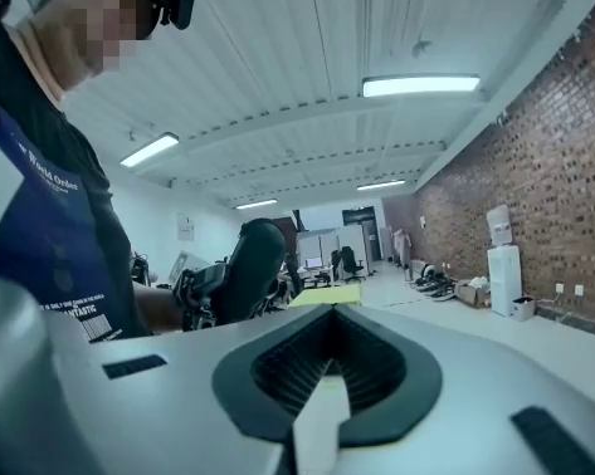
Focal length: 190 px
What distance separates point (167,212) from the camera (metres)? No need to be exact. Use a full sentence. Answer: As far as I can tell, point (167,212) is 3.7 m from the camera.
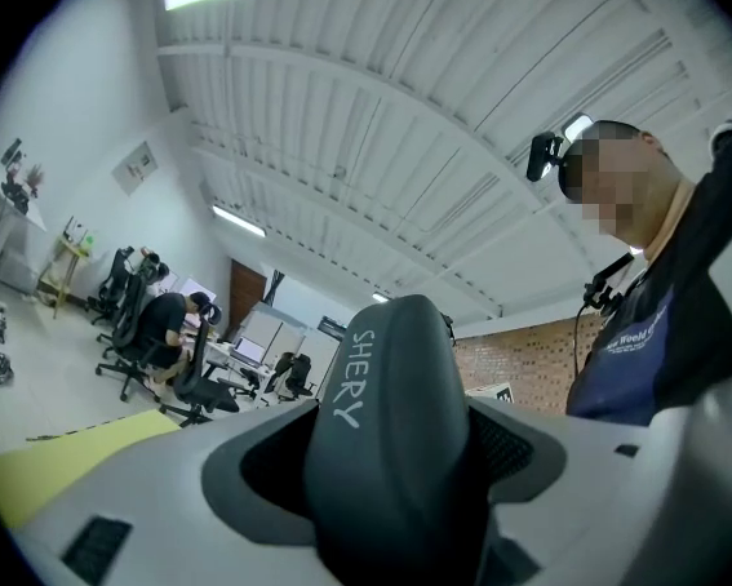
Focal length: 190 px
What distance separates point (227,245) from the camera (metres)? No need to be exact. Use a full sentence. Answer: As far as I can tell, point (227,245) is 4.4 m from the camera.
